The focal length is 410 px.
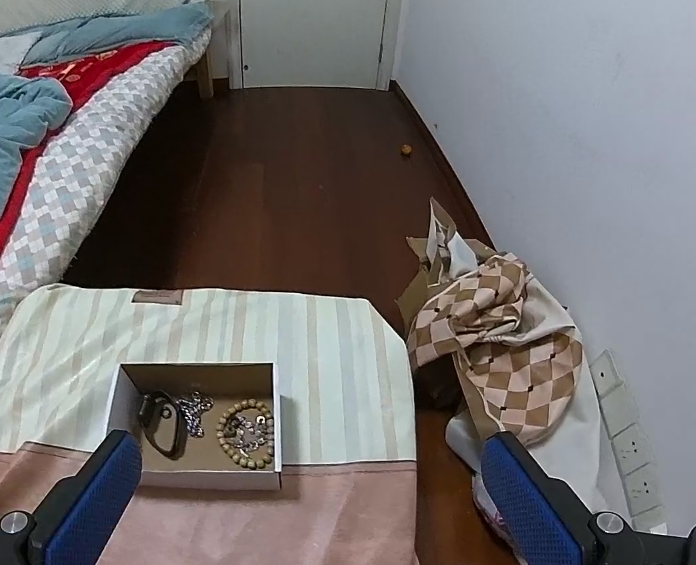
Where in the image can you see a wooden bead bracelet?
(247, 438)

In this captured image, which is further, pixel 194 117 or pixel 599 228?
pixel 194 117

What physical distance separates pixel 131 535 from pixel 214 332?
0.277 meters

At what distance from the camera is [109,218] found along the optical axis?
4.292ft

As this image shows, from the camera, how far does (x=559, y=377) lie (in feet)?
2.402

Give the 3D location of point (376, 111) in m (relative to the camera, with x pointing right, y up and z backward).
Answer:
(0.165, 0.922, -2.081)

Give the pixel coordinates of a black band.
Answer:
(162, 431)

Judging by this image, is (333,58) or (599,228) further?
(333,58)

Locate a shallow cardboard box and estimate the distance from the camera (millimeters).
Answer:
[127, 391], 398 millimeters

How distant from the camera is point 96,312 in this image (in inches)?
20.01

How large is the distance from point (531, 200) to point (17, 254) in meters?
1.203

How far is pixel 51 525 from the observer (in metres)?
0.057

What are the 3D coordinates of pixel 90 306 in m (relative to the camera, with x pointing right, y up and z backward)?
(-0.373, -0.030, -0.513)

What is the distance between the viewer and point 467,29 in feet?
4.196

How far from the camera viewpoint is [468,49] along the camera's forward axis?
1.297 meters

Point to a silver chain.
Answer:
[195,408]

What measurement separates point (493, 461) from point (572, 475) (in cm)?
75.7

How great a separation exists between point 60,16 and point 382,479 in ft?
8.266

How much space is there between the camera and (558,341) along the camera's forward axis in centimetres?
76.3

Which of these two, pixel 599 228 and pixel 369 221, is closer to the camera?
pixel 599 228

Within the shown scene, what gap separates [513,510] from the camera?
8.7cm
